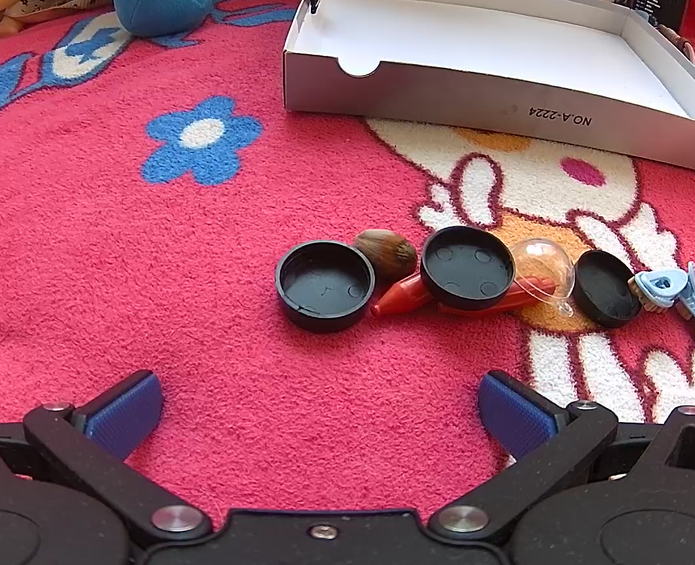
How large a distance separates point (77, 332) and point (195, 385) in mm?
52

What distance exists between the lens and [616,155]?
0.250 meters

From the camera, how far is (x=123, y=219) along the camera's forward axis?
0.195 meters

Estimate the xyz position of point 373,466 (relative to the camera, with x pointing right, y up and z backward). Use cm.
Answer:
(0.8, -5.4, -13.7)

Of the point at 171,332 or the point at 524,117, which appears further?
the point at 524,117

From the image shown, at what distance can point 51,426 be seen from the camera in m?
0.079

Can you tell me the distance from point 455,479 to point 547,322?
0.072 metres

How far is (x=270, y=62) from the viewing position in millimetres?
289

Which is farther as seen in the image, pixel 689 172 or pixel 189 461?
pixel 689 172

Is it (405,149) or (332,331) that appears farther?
(405,149)

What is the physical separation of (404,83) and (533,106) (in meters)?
0.070

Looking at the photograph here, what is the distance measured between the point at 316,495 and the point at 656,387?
0.130 m

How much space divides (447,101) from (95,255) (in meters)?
0.185

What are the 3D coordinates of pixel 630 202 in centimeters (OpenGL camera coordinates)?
(14.9, 4.0, -22.3)

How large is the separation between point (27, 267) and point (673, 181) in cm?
34.2

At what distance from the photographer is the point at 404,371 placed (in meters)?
0.158

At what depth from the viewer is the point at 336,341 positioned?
0.164m

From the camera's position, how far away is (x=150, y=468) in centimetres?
13.1

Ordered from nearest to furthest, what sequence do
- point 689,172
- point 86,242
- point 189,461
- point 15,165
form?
point 189,461 < point 86,242 < point 15,165 < point 689,172

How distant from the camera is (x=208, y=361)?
0.512 feet

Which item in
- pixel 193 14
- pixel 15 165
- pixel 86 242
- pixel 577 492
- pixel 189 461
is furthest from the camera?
pixel 193 14

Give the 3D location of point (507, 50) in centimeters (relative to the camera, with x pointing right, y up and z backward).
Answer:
(12.4, 17.4, -32.7)

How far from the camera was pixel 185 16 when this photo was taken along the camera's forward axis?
30.7 centimetres
